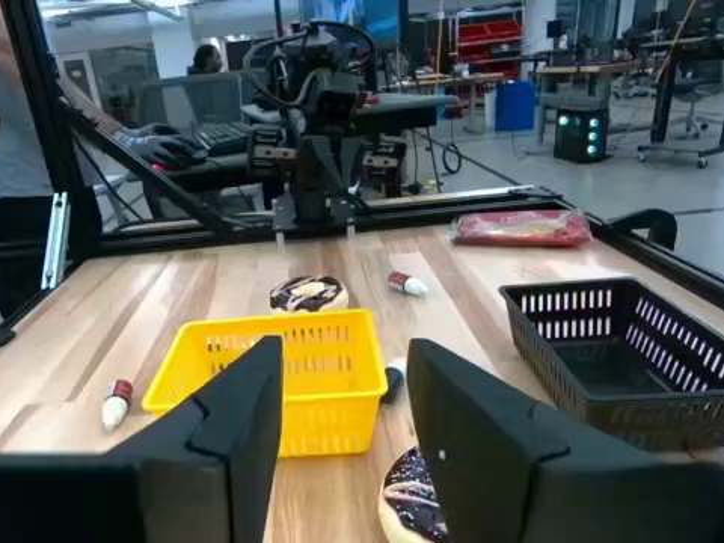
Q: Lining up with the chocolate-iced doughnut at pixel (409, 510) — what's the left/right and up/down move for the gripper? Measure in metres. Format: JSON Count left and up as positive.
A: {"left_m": -0.044, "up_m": -0.142}
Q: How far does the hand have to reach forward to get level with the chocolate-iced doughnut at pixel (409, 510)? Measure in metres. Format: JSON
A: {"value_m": 0.092}
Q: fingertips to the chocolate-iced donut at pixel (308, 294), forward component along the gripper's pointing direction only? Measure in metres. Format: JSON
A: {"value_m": 0.359}
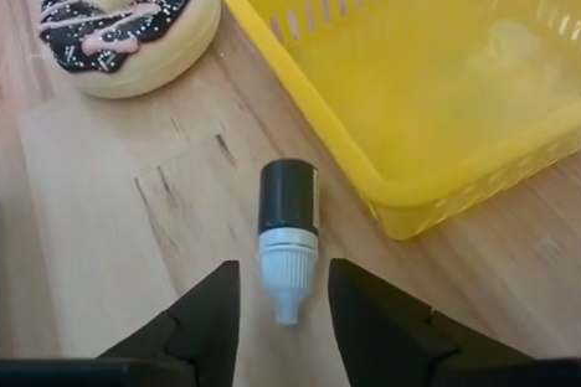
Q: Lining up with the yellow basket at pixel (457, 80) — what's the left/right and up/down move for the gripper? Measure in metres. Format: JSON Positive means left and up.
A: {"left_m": -0.063, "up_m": 0.049}
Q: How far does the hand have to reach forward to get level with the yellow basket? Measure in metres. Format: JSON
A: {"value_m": 0.053}
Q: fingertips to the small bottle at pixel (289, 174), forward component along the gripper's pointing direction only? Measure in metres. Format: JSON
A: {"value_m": 0.023}
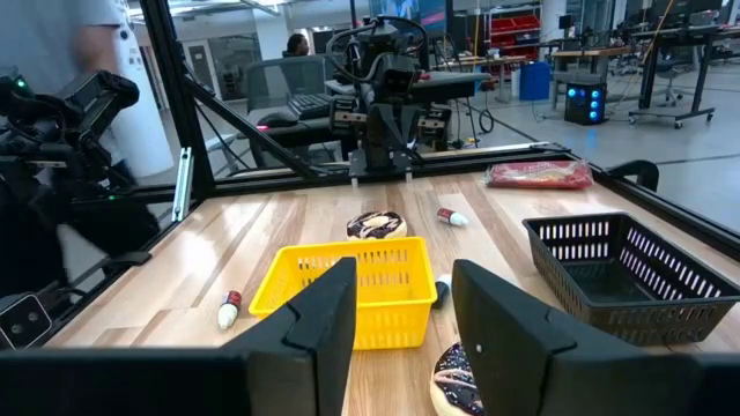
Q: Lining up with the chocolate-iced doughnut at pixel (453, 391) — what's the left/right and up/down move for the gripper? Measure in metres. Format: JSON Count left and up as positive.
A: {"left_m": -0.044, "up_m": -0.142}
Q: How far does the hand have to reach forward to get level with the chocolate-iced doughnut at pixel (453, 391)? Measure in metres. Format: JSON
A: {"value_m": 0.092}
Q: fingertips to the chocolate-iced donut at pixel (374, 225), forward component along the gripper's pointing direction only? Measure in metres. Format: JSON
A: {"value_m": 0.359}
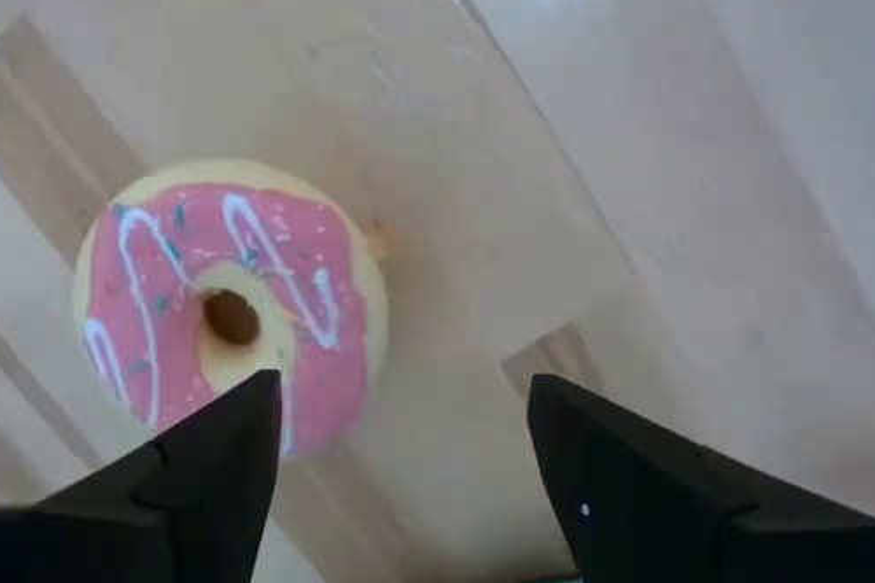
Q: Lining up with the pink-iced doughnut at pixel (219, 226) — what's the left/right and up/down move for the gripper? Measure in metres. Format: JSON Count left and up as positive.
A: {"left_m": 0.042, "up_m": 0.025}
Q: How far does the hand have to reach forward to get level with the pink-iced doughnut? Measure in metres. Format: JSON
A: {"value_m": 0.034}
